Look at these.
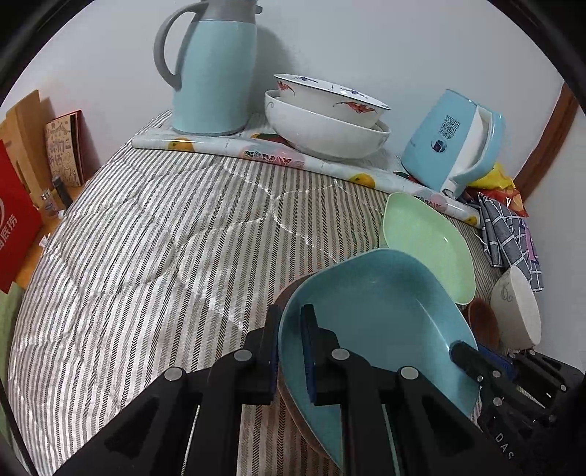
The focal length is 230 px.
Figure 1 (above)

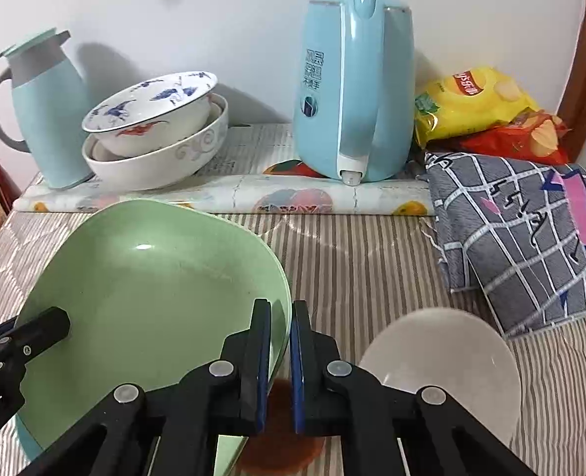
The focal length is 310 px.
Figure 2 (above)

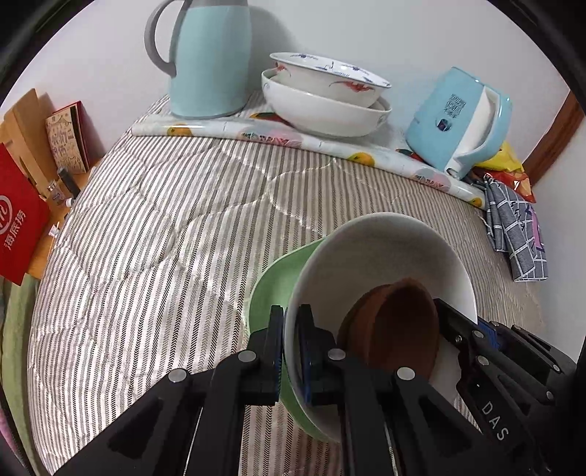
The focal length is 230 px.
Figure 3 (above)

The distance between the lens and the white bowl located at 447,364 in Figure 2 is 0.176 metres.
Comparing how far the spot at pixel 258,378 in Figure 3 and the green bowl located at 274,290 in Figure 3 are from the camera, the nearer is the spot at pixel 258,378 in Figure 3.
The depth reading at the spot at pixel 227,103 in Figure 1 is 0.238 metres.
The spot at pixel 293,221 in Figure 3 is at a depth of 0.201 metres.
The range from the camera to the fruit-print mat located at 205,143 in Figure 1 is 0.230 metres.
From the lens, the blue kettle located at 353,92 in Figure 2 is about 0.198 metres away.
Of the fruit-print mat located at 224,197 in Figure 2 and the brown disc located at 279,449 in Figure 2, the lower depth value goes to the brown disc.
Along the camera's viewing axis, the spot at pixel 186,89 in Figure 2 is 0.353 metres out.
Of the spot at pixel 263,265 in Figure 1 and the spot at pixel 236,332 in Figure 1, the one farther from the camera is the spot at pixel 263,265 in Figure 1.
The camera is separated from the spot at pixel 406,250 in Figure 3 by 0.132 metres.
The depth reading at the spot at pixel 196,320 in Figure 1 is 0.136 metres.
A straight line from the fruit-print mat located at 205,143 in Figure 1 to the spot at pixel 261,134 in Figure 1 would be 0.097 metres long.
